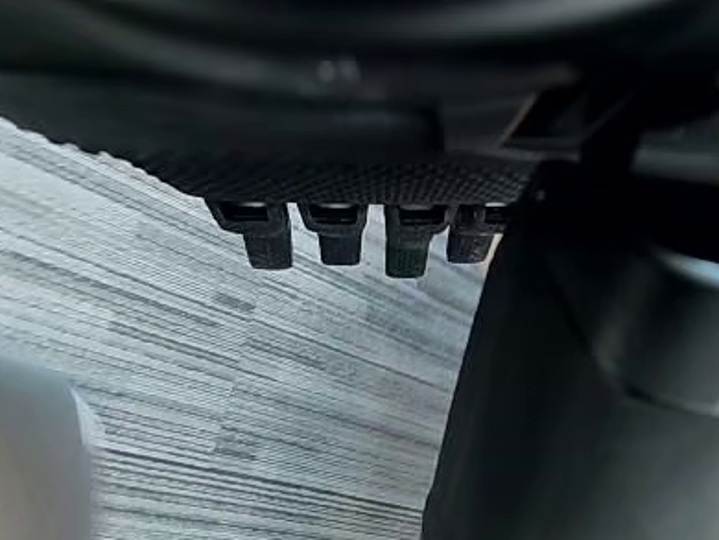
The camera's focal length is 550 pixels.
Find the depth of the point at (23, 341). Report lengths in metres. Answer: Depth: 0.533 m.
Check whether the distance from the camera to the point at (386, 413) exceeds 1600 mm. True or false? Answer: false
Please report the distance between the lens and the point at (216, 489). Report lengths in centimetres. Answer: Its depth is about 60.3 cm.
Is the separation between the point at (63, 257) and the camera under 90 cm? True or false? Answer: true
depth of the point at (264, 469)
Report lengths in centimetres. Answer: It's 63.7 cm away.
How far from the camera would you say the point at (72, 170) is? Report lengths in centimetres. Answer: That's 59.1 cm.
